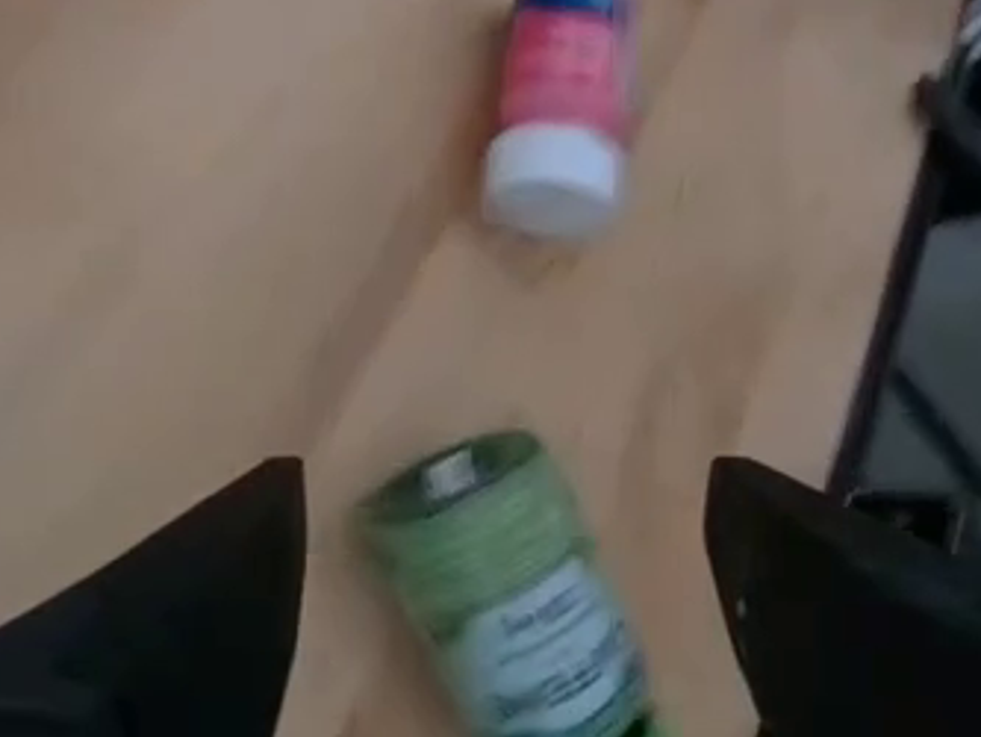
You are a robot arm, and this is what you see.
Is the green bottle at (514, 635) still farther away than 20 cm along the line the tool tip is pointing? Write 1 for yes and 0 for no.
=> 0
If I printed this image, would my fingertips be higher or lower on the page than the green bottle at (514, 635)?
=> Higher.
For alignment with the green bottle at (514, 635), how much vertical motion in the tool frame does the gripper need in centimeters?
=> 8.5 cm down.
